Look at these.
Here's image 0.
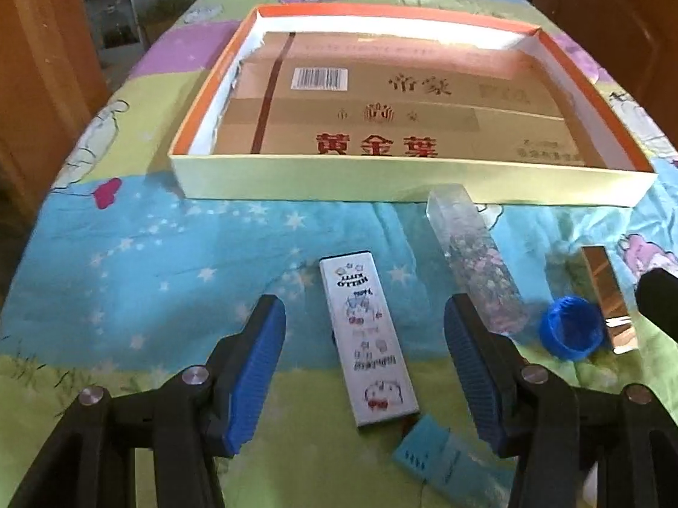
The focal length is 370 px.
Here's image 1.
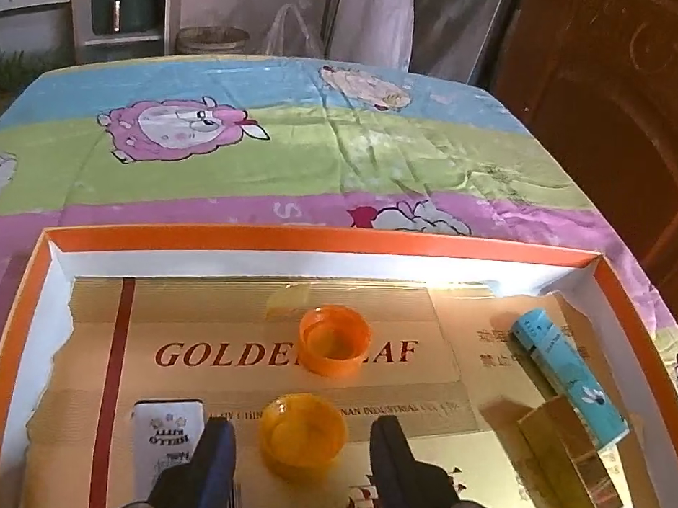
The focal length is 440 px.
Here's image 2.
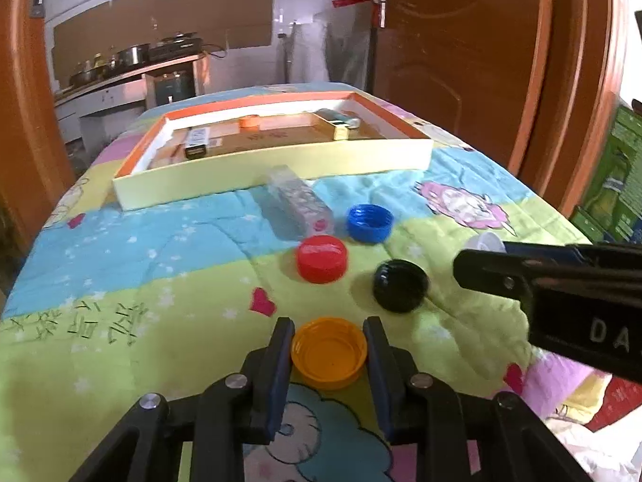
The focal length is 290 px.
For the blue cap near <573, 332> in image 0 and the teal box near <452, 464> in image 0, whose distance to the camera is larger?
blue cap

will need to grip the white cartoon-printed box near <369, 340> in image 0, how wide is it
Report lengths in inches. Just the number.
1.0

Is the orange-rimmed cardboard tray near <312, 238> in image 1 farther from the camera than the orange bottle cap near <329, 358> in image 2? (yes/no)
yes

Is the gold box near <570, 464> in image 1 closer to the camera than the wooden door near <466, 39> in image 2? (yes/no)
yes

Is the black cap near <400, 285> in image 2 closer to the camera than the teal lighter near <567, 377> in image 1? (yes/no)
yes

